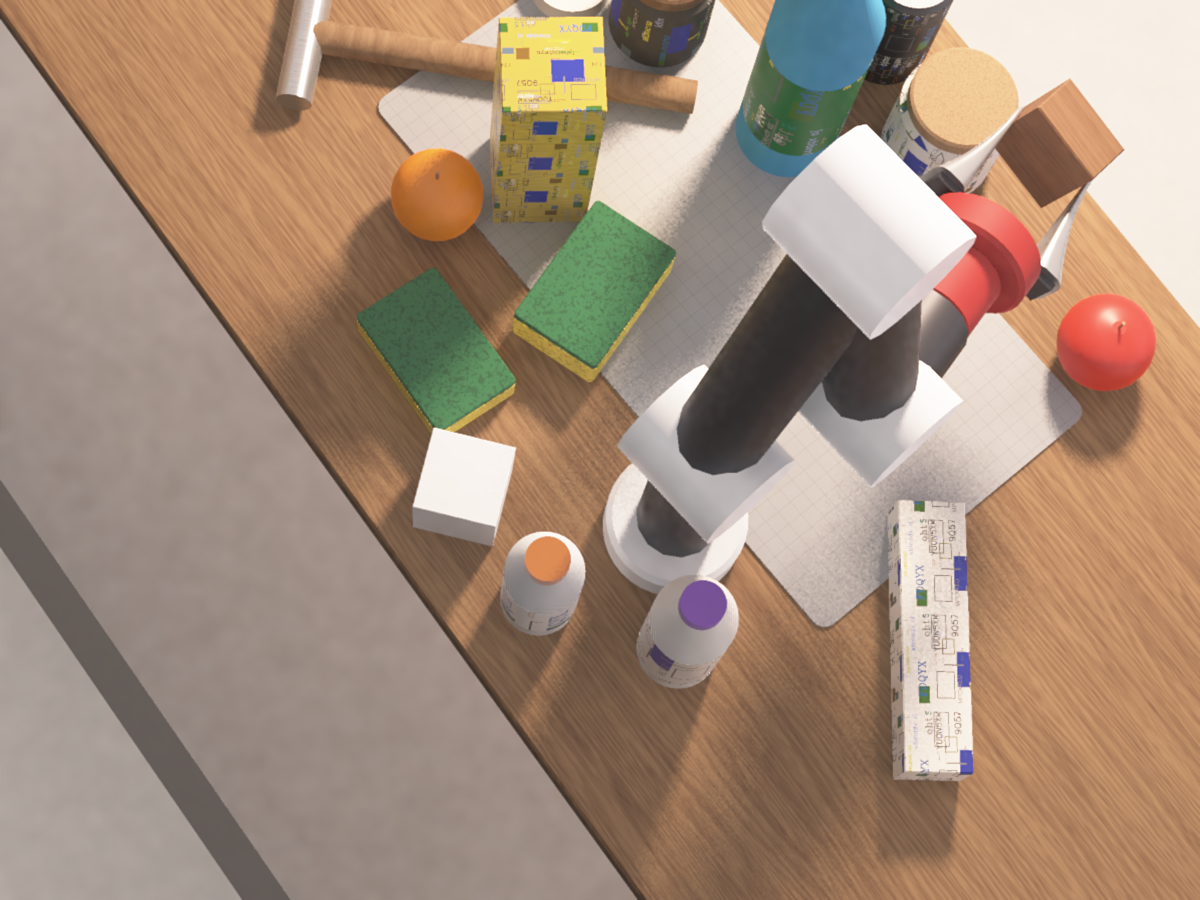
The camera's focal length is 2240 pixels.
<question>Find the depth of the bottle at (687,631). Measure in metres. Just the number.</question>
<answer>1.43</answer>
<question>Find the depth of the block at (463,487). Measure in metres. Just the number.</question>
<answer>1.52</answer>
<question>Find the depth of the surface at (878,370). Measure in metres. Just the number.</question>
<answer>1.25</answer>
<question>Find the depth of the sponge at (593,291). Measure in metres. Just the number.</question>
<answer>1.59</answer>
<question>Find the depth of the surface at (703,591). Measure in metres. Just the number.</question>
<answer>1.42</answer>
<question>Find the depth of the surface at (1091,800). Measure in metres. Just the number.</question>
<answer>1.56</answer>
